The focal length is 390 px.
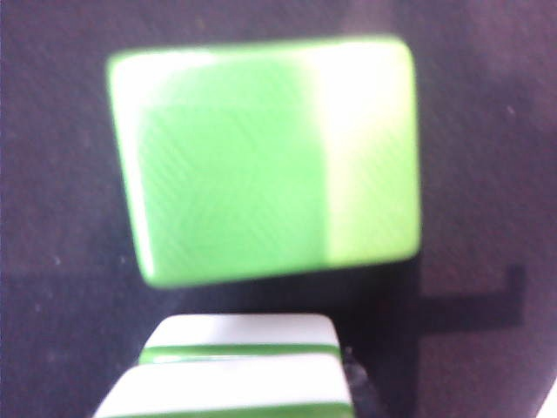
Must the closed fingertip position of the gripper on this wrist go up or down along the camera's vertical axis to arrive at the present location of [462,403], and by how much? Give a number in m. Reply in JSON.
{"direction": "down", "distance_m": 0.020}

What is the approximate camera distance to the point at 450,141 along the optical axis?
0.106 metres

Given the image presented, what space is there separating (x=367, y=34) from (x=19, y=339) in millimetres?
116

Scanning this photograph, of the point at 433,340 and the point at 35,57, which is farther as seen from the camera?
the point at 433,340

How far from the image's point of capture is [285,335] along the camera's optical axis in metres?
0.090

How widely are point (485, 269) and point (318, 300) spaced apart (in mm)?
48

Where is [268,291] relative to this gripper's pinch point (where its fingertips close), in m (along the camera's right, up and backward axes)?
(0.005, 0.016, -0.011)

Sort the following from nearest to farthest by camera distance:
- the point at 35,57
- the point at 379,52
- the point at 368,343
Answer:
the point at 379,52 → the point at 35,57 → the point at 368,343

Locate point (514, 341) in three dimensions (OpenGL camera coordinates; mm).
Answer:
(68, -39, -117)

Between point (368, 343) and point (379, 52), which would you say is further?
point (368, 343)

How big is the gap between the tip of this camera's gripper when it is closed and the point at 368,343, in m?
0.037

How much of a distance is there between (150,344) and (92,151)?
47mm

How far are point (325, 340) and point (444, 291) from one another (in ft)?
0.145

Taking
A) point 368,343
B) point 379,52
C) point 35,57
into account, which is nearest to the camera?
point 379,52

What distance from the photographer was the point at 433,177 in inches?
4.20

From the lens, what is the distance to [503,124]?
107mm

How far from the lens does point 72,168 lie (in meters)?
0.096

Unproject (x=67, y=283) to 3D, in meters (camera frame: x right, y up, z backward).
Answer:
(-0.055, -0.018, -0.100)

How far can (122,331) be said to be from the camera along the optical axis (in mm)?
103

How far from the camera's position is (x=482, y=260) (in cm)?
11.2

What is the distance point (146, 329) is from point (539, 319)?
4.41 inches

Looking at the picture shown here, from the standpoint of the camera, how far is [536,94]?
0.107 meters

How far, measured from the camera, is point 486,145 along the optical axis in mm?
107

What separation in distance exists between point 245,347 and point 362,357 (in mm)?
43

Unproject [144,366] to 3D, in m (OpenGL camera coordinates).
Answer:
(-0.028, -0.031, -0.078)

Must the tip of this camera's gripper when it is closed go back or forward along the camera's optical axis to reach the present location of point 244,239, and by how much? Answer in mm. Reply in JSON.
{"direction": "back", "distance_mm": 37}
